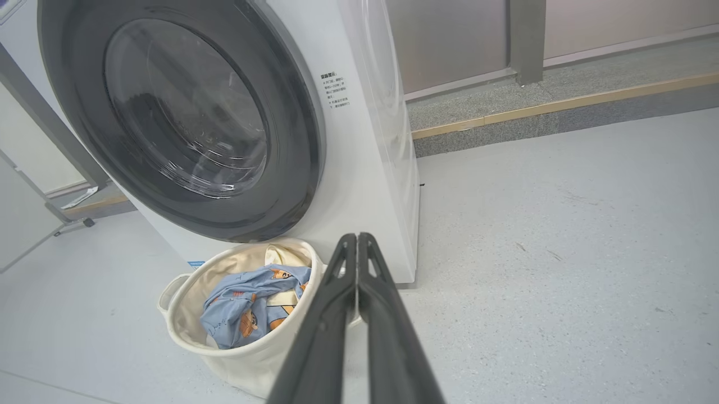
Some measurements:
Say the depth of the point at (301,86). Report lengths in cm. 35.8
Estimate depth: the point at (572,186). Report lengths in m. 0.780
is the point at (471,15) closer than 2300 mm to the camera Yes.
